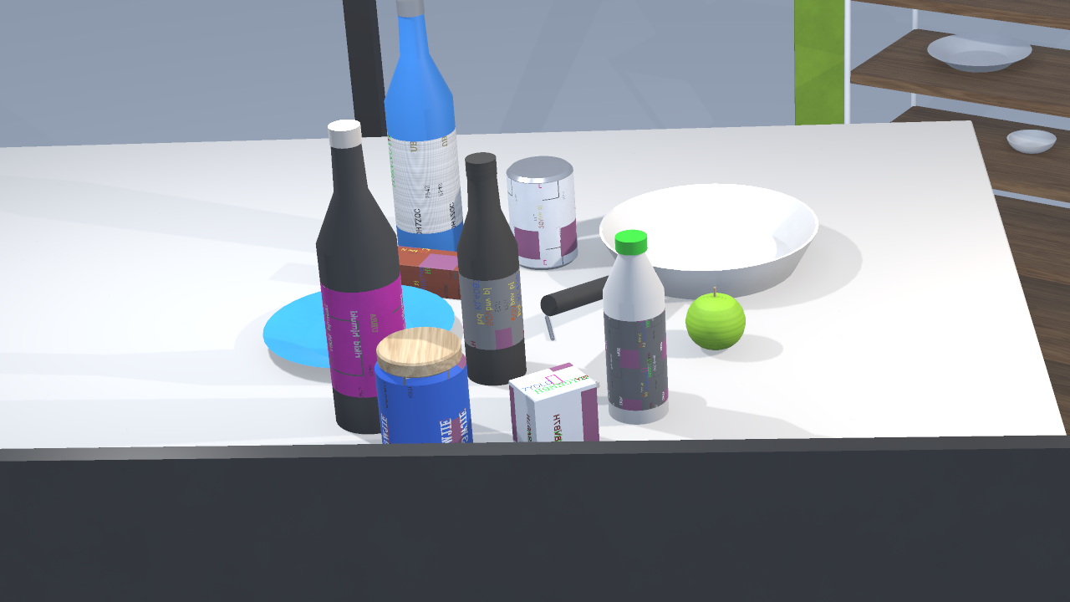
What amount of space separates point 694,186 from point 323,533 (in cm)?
87.8

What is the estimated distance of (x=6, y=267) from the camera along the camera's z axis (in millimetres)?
2407

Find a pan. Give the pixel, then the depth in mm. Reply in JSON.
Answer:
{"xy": [706, 241], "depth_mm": 2345}

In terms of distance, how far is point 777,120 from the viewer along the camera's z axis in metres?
4.88

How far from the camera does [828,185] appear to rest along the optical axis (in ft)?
8.14

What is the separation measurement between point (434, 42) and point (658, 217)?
327.8 cm

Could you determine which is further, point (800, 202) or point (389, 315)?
point (800, 202)

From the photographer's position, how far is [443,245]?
2331 mm

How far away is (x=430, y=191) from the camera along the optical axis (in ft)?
7.54

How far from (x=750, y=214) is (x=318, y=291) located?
0.50 metres

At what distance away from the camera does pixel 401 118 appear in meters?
2.27

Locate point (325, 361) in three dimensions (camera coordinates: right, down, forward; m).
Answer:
(-0.212, 0.062, 2.112)

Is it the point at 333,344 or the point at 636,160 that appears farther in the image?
the point at 636,160

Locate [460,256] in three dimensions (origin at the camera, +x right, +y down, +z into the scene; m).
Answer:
(-0.073, -0.043, 2.024)

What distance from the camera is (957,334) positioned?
6.909 ft

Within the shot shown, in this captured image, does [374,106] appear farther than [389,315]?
Yes

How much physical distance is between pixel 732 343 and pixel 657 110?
9.659ft

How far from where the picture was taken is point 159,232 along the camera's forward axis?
247.6 cm
